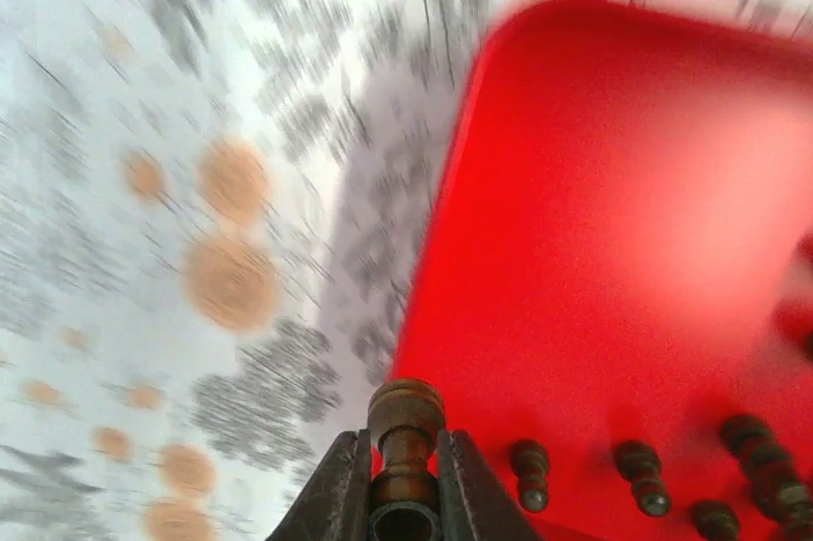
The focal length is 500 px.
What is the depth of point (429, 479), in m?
0.09
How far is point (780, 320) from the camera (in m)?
0.17
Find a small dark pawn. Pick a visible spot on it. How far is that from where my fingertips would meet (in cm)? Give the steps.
Where the fingertips would meet: pixel (402, 457), depth ~ 9.5 cm
Small dark pawn: pixel (637, 459), depth ~ 18.5 cm
Forward = object depth - fingertip depth = 18.5 - 9.5 = 9.0 cm
Right of the fingertips ~ 8.9 cm
Down from the fingertips ~ 3.4 cm
Distance = sqrt(forward**2 + right**2 + down**2) = sqrt(9.0**2 + 8.9**2 + 3.4**2) = 13.1 cm
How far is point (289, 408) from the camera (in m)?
0.22
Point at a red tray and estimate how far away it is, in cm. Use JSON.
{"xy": [665, 161], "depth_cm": 15.8}
